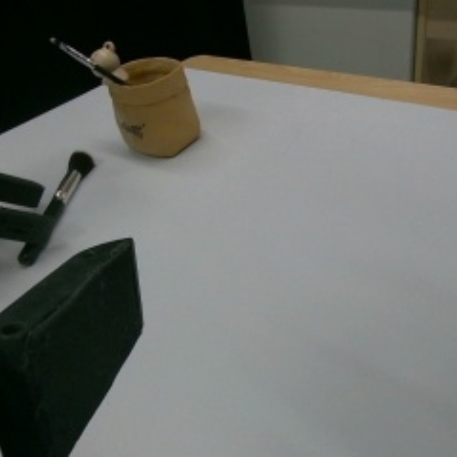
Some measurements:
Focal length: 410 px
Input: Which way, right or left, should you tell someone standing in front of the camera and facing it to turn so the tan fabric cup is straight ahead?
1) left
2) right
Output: 2
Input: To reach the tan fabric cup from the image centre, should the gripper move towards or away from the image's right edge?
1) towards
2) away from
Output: 2
